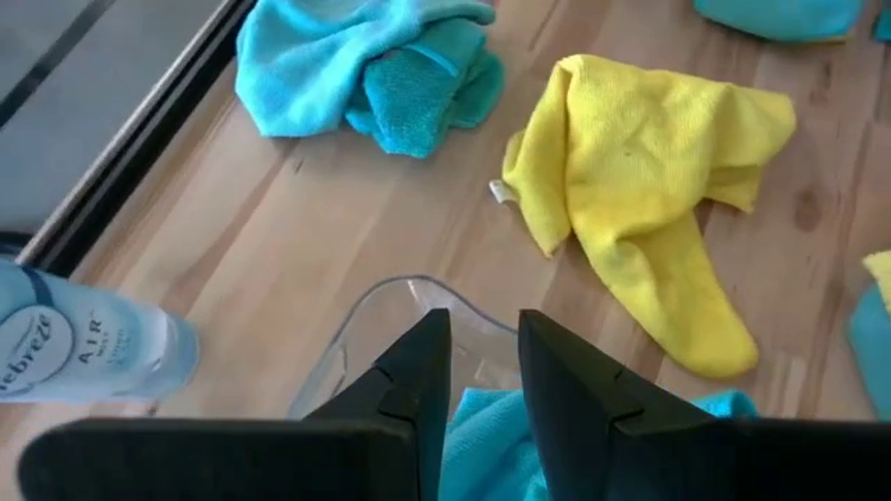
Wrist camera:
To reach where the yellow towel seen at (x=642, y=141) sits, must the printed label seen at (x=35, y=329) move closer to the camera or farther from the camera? Farther
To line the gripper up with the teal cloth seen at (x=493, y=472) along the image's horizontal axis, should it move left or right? Right
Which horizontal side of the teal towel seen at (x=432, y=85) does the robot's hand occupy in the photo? Right
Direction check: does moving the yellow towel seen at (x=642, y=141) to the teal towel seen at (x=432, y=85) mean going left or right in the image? Left
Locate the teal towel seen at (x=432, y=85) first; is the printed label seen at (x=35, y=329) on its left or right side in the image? Left
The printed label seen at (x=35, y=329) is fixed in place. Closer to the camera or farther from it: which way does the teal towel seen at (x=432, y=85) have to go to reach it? Closer
